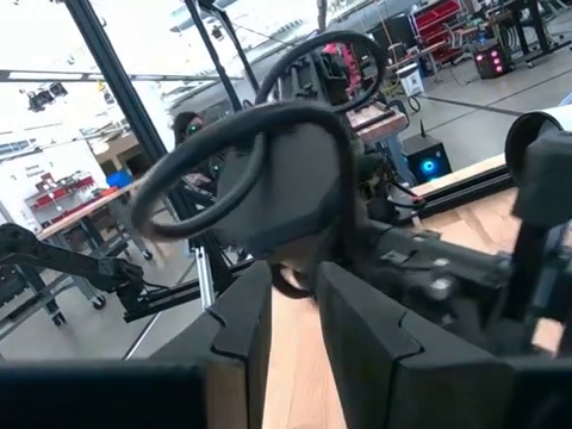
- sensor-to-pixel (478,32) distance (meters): 5.58
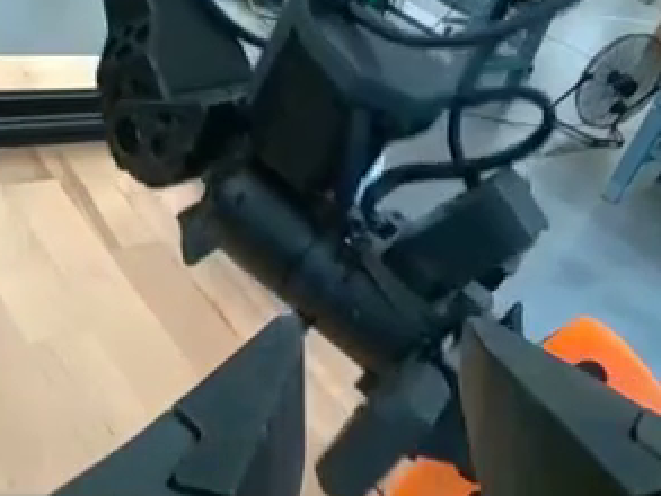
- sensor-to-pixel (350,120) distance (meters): 0.29
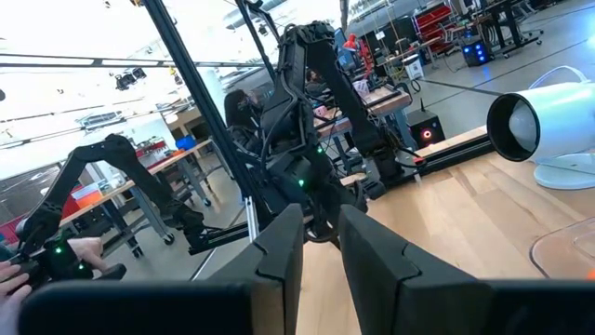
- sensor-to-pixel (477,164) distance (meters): 0.65
